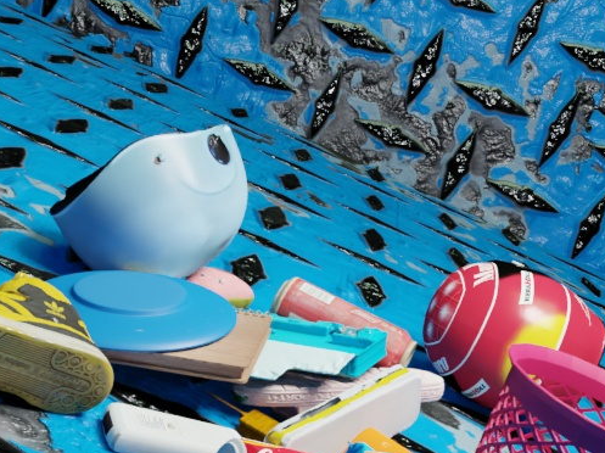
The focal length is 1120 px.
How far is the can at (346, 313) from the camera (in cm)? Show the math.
Edge pixels: (277, 290), (411, 358)
Real span across the line of sight ≈ 17.5 cm
Span in the image = sqrt((411 - 277)^2 + (358 - 290)^2) = 150 px
Distance from the camera = focal length * real span / span in the image = 1120 * 17.5 / 150 = 130.7 cm
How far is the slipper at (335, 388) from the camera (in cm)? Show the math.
Edge pixels: (239, 398), (444, 382)
Real span across the line of sight ≈ 22.1 cm
Span in the image = sqrt((444 - 239)^2 + (398 - 382)^2) = 206 px
Distance from the camera = focal length * real span / span in the image = 1120 * 22.1 / 206 = 120.2 cm
